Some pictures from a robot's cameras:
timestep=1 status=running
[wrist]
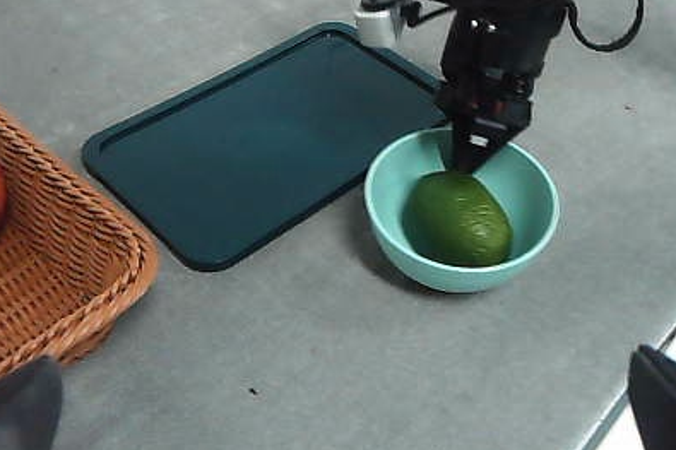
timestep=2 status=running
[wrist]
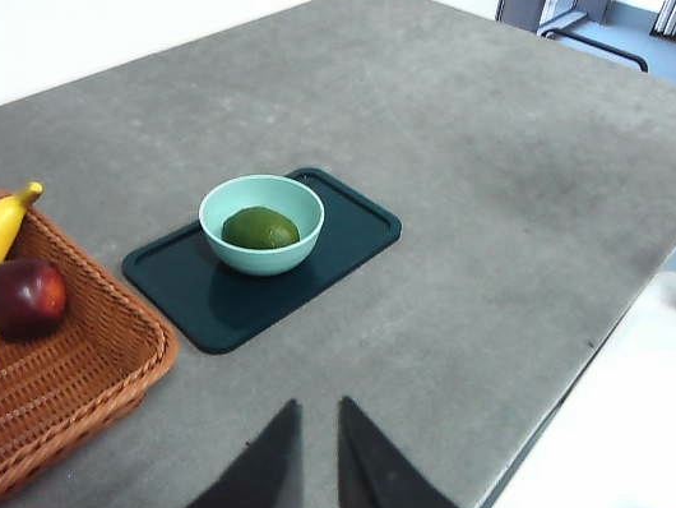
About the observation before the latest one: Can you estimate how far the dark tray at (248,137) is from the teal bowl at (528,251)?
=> 23 cm
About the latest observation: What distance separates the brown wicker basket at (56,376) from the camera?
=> 47 cm
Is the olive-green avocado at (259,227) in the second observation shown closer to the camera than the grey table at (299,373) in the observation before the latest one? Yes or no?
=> no
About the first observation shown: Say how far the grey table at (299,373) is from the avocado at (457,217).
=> 14 cm
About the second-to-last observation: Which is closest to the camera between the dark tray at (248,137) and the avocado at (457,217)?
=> the avocado
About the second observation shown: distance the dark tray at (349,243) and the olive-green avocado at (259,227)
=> 11 cm
